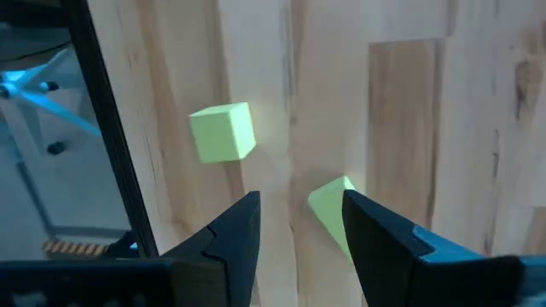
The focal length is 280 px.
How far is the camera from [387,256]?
71 millimetres

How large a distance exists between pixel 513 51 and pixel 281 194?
0.156 metres

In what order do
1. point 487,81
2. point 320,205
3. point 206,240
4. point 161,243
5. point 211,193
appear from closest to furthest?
1. point 206,240
2. point 487,81
3. point 320,205
4. point 211,193
5. point 161,243

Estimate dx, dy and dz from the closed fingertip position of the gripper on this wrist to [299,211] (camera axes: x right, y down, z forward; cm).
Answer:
(0.5, 2.2, 9.2)

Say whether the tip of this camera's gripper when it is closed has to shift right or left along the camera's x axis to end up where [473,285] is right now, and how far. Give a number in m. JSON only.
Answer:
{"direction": "right", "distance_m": 0.021}

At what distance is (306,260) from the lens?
21.5 cm

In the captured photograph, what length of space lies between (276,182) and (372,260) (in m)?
0.121

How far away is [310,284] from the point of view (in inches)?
8.77

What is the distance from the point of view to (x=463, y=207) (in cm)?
17.5

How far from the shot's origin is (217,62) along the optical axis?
177mm

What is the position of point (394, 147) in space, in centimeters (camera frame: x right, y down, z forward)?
(7.3, -0.4, 17.1)

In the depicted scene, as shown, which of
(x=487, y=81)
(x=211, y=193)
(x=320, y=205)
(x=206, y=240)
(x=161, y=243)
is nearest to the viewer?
(x=206, y=240)

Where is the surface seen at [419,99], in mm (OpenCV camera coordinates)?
(82, -32, 159)

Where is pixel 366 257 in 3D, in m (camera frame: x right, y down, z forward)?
(0.027, 0.031, 0.083)

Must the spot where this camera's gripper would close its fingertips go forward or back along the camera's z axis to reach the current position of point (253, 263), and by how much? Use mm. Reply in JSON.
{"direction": "back", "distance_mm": 21}

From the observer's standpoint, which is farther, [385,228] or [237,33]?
[237,33]

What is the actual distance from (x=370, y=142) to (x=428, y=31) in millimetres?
68

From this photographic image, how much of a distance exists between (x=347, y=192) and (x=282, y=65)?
0.320ft

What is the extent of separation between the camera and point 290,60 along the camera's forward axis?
16.7 centimetres

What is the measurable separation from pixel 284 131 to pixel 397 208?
9.1 centimetres

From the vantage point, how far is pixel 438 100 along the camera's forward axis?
157 millimetres

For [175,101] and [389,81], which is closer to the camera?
[389,81]

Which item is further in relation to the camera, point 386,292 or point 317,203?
point 317,203

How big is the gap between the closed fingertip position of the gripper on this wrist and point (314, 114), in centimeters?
8.0

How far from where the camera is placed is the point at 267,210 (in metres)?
0.207

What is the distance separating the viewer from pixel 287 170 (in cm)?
19.2

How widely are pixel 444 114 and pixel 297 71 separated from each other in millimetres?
89
